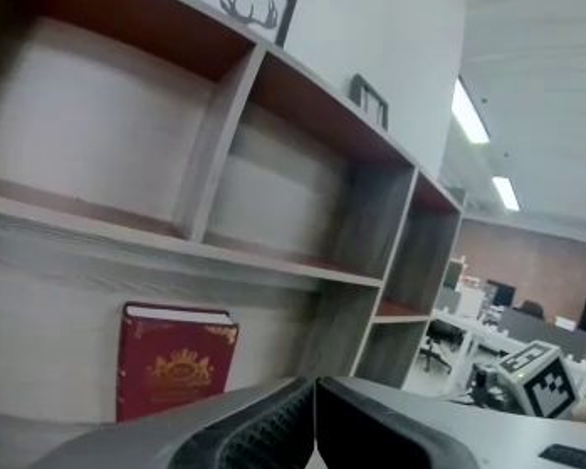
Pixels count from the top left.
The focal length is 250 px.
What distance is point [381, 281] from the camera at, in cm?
40.0cm
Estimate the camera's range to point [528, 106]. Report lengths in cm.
176.3cm
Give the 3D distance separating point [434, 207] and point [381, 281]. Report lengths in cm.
31.9cm
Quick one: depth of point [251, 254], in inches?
10.3in
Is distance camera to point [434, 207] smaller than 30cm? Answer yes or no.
no
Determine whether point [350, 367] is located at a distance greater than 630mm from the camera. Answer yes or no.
no
